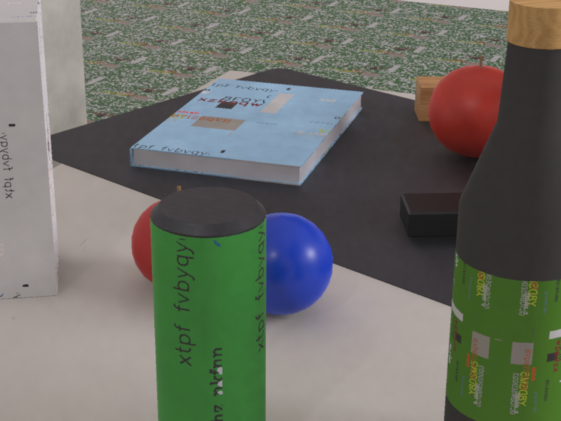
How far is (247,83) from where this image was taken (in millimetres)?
1129

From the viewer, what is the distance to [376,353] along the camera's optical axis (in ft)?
2.235

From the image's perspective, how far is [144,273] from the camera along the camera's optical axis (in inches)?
29.06

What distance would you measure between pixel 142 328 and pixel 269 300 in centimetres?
8.0

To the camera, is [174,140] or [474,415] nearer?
[474,415]

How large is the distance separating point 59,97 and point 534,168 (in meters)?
0.874

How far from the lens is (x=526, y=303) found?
1.679 ft

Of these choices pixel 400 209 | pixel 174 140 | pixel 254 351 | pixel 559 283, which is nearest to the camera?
pixel 559 283

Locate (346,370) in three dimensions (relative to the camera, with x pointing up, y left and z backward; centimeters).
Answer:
(-9.1, -3.7, -66.3)

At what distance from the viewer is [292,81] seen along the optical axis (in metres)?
1.197

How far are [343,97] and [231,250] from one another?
59.1 centimetres

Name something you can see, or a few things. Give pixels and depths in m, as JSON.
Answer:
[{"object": "ball", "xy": [294, 264], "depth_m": 0.689}, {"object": "block", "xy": [430, 214], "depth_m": 0.826}]

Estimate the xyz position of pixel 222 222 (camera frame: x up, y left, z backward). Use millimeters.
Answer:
(-5, 26, -518)

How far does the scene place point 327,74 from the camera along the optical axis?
4465 millimetres

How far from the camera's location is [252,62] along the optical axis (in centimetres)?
461.5

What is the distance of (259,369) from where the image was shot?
556 millimetres

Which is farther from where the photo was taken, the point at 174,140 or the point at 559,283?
the point at 174,140

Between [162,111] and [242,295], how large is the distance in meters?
0.593
